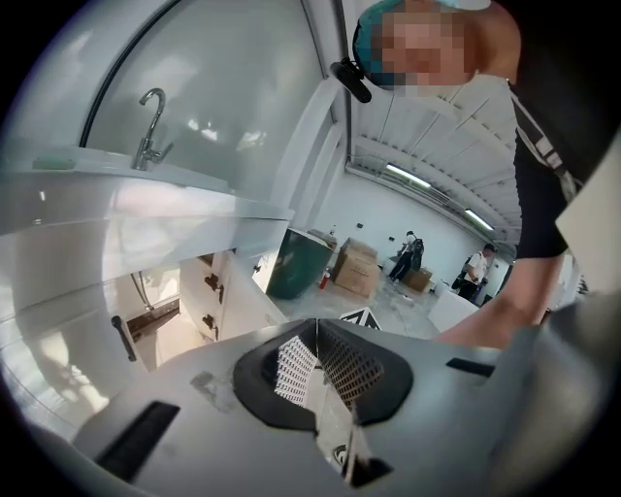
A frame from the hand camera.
How far from the camera would you say point (x=322, y=289) is?
approx. 1719 millimeters
How far from the camera would you say point (x=191, y=257) is?
approx. 239 millimeters
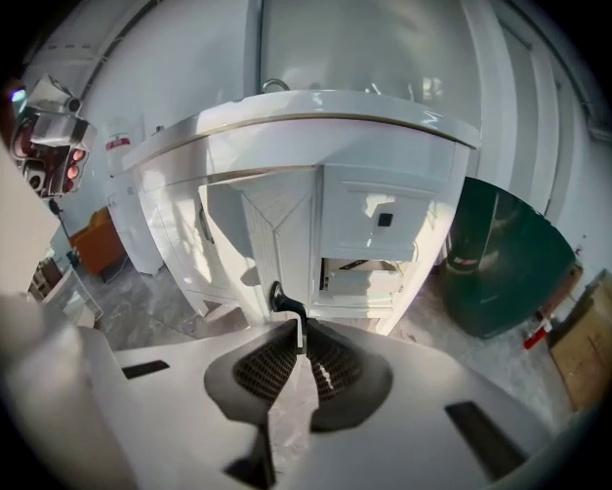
How far from the camera would you say the sink at (x=313, y=126) is?
approx. 225 millimeters
How far from the camera would you say point (x=362, y=139) is?
approx. 226 millimeters
